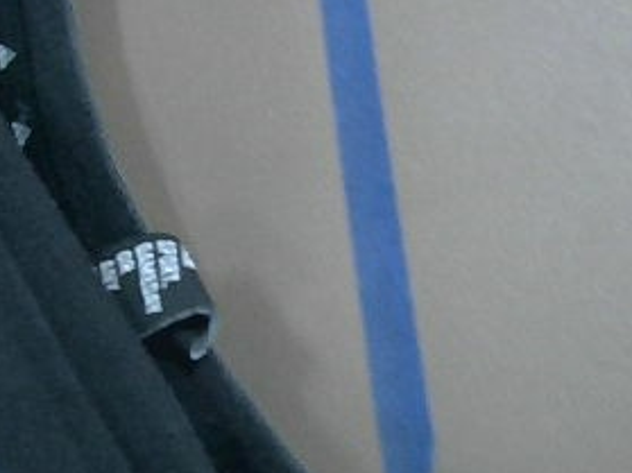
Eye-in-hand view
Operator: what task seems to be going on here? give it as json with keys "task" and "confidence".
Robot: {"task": "possibly handling or folding dark fabric", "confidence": "low"}
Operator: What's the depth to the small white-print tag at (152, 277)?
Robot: around 7.3 in
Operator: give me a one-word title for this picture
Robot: fabric
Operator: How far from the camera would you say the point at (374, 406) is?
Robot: around 7.6 in
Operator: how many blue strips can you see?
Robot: there's just one blue strip.
